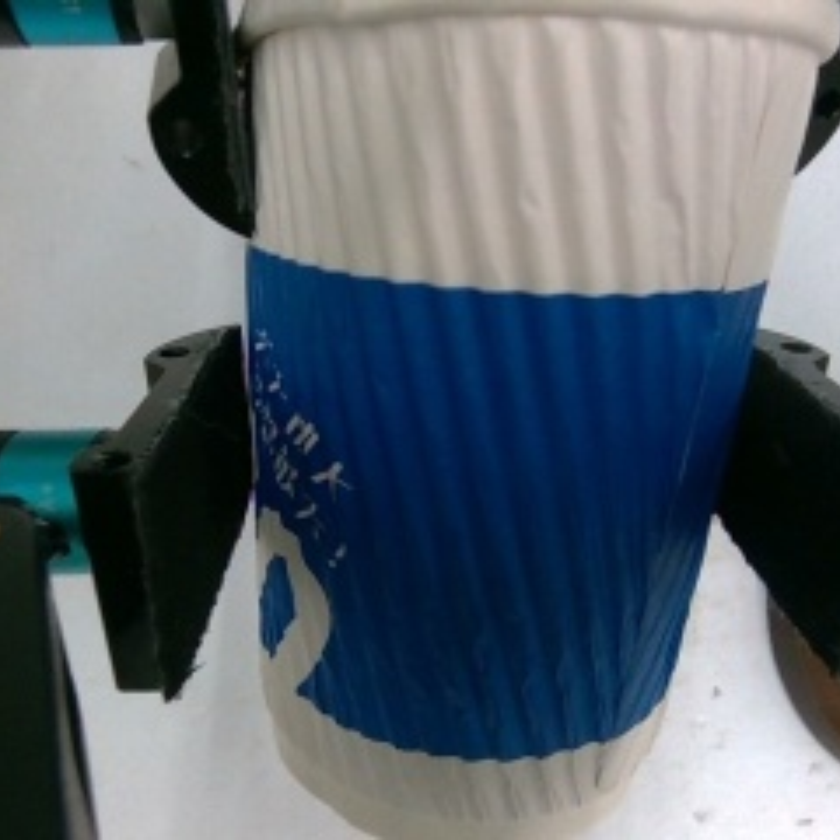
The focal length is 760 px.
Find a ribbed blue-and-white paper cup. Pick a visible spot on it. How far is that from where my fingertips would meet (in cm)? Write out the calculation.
Where the fingertips would meet: pixel (476, 463), depth ≈ 11.2 cm
Ribbed blue-and-white paper cup: pixel (526, 152), depth ≈ 5.6 cm
Forward = object depth - fingertip depth = 5.6 - 11.2 = -5.6 cm
Right of the fingertips ≈ -0.1 cm
Down from the fingertips ≈ -2.6 cm
Distance = √(forward² + right² + down²) = √((-5.6)² + (-0.1)² + (-2.6)²) = 6.2 cm
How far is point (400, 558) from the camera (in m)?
0.070
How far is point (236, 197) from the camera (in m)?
0.079
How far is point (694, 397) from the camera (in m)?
0.068
